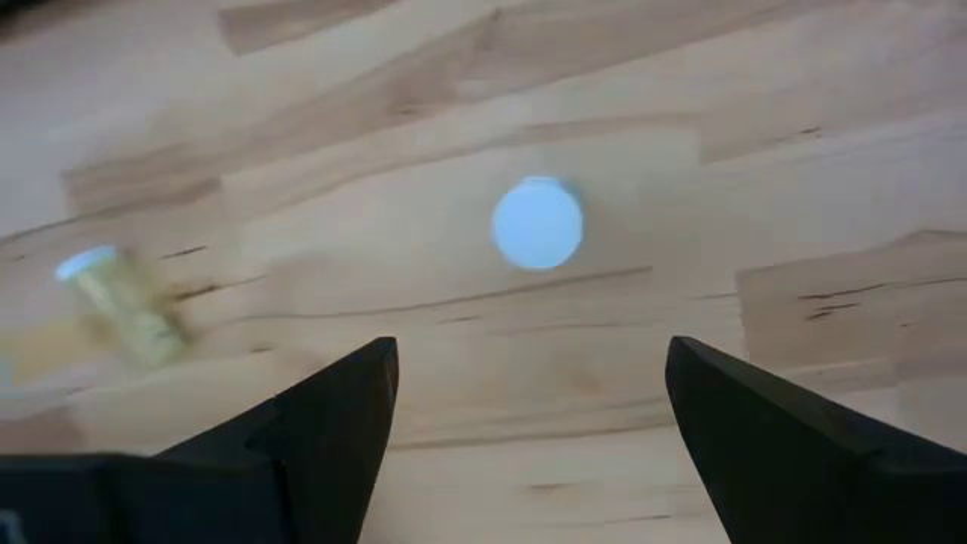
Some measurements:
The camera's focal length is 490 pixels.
* **measured fingertip distance to the white cap at (538, 213):** 2 inches
